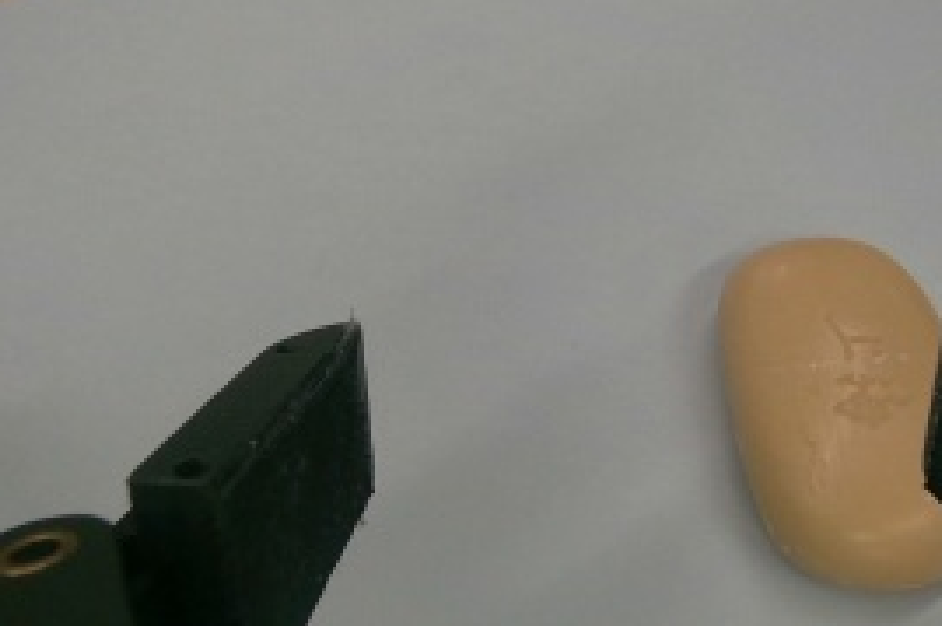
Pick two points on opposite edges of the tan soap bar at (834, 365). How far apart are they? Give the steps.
True span ≈ 8.5 cm
Edges: (817, 241), (864, 584)
Span in pixels = √((864 − 817)² + (584 − 241)²) = 346 px
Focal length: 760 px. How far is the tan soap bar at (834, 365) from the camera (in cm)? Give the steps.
Distance from the camera = focal length × true span / span in pixels = 760 × 8.5 / 346 = 18.7 cm
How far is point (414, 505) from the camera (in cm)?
18.9
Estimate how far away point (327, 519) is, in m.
0.083
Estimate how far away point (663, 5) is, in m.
0.283
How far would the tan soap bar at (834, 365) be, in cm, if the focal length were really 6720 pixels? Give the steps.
Distance from the camera = focal length × true span / span in pixels = 6720 × 8.5 / 346 = 165.1 cm
